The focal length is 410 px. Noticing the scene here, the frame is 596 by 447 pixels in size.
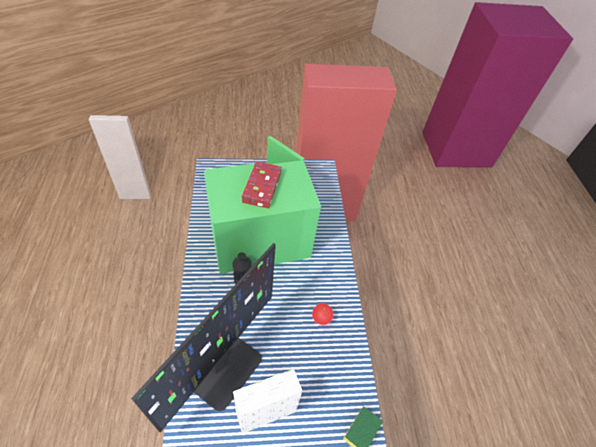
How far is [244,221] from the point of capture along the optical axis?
133.8 centimetres

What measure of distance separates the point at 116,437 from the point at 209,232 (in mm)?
1121

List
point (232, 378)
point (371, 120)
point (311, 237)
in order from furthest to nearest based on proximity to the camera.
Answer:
1. point (371, 120)
2. point (311, 237)
3. point (232, 378)

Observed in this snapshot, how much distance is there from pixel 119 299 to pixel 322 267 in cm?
137.6

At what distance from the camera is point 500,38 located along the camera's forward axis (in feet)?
8.02

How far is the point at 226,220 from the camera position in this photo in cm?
131.7

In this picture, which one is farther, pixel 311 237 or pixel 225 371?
pixel 311 237

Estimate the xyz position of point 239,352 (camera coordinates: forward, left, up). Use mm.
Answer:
(1358, 195, -431)

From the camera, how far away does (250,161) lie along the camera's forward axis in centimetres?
194.0

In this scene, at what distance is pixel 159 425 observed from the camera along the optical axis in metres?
1.07

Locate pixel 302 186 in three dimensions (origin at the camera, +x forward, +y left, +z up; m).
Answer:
(1.437, -0.017, 0.130)

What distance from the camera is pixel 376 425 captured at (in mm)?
1233

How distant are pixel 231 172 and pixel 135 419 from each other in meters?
1.36

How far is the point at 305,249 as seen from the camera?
156.7cm

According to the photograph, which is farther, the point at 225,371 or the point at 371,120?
the point at 371,120

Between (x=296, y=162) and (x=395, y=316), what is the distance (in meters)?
1.34

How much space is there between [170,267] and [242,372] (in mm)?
1349

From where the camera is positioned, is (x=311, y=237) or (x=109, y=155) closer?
(x=311, y=237)

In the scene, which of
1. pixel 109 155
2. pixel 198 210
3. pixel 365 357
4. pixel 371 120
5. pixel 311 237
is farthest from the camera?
pixel 109 155

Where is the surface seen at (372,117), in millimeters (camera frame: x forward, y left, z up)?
(2155, -396, 561)

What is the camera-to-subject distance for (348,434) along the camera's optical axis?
47.69 inches

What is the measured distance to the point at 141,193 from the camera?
277.8 cm

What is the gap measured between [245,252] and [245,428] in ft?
1.88
